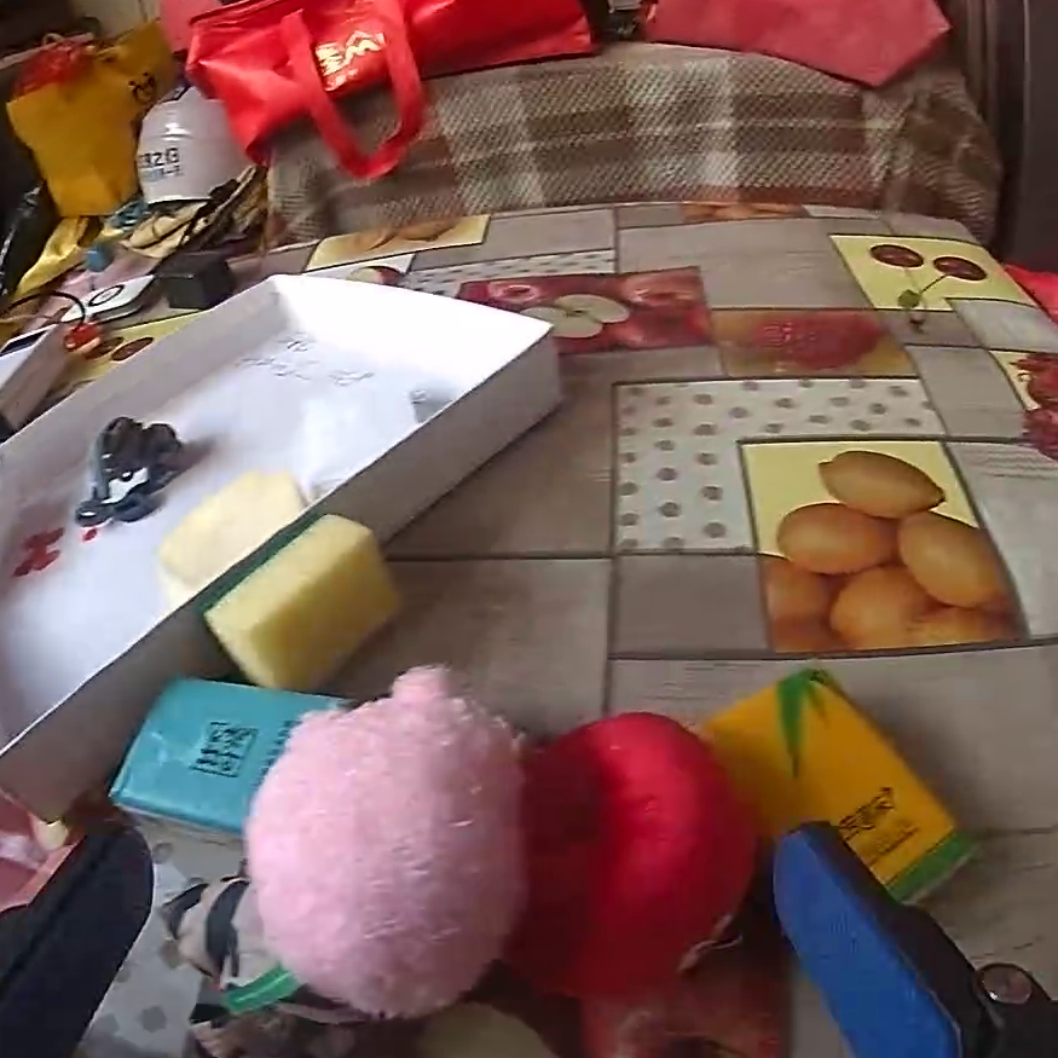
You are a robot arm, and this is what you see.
[request] If you set aside whichever of the pink plush ball and the yellow-green sponge is farther from the camera, is the yellow-green sponge what remains?
[reply] No
[request] If the robot visits the pink plush ball first and then the yellow tissue pack at 848,772, which way does it travel between them, right or left?
[reply] Right
[request] Rebuilding this photo as paper cutout layers, should the red plush apple be placed behind the yellow-green sponge?
[reply] No
[request] A rope from the camera is just long enough to reach the red plush apple. Would it reach the teal pack at 219,753 too?
[reply] No
[request] With x set to the yellow tissue pack at 848,772's center column, would img[:, x:] contain the teal pack at 219,753's center?
[reply] No
[request] With a barrier placed midway between the yellow-green sponge and the red plush apple, which side of it in the image, right or left, would the arm reach to grab the red plush apple?
[reply] Right
